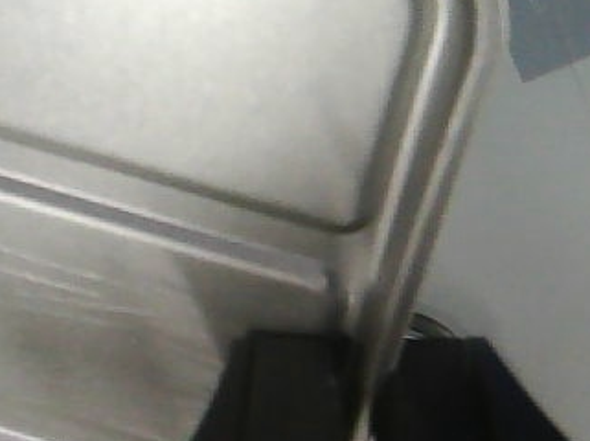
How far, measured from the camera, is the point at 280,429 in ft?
0.31

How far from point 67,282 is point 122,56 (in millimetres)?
38

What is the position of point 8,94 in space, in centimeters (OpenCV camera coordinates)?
(-4.0, -1.8, 13.0)

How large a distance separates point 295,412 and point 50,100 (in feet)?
0.20

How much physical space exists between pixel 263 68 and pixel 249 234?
0.03 metres

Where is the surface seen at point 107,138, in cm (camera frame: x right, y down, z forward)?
(-2.6, -1.2, 13.0)

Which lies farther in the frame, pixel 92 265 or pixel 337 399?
pixel 92 265

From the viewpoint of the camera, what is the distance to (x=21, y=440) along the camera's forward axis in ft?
0.51

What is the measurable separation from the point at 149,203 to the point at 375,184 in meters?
0.04

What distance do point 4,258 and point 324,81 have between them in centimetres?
5.8

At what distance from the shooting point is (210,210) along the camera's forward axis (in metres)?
0.13

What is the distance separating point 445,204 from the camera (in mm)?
116

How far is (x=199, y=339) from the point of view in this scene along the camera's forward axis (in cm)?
14.1

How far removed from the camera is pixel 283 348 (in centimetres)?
10.9

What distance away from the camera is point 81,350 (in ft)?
0.48

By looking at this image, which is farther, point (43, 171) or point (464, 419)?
point (43, 171)

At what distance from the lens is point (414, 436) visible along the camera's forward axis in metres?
0.10

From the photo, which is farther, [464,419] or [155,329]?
[155,329]

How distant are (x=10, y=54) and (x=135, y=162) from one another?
22 millimetres

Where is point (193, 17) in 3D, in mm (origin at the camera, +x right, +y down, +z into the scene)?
(-13, -27, 119)

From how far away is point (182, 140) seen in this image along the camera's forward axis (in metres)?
0.13
